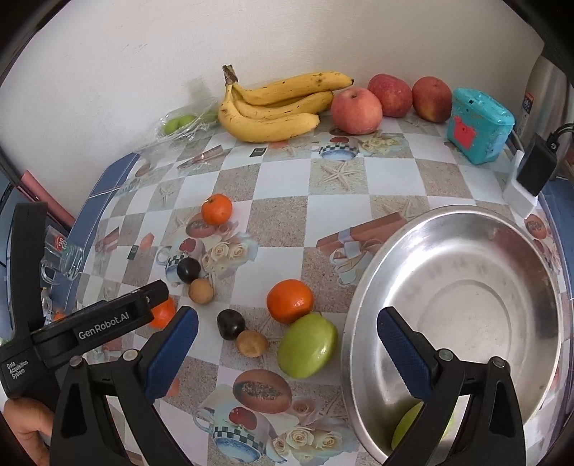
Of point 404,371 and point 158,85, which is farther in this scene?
point 158,85

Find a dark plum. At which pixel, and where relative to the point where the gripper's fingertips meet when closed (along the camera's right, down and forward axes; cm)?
[230,323], offset (-4.6, 2.7, 3.9)

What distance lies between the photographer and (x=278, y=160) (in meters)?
0.270

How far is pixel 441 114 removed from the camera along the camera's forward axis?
22.8 centimetres

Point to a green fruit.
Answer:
(401,426)

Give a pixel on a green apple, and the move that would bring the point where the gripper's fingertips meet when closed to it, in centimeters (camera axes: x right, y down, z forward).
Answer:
(307, 345), offset (1.3, 2.9, 0.5)

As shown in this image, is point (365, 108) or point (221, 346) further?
point (365, 108)

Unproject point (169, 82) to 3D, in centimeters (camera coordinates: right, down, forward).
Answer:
(-25.1, -35.5, 32.7)

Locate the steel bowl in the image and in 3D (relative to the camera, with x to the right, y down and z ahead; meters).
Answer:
[466,305], at (0.158, 0.051, 0.139)

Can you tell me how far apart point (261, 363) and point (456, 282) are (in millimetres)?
185

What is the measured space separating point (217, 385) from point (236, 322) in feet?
0.221

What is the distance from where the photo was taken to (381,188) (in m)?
0.214

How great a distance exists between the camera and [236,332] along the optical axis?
168mm

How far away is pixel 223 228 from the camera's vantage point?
24.5 cm

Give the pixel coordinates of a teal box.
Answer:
(479,125)

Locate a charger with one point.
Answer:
(535, 169)

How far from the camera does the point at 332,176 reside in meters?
0.237

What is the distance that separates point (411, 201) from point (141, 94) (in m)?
0.588

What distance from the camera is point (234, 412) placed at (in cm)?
14.7

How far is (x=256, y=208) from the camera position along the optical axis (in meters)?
0.244

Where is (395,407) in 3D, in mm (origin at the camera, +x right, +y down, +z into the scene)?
(84, 124, 119)

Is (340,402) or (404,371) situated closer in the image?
(404,371)

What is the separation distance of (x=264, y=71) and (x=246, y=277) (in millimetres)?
367
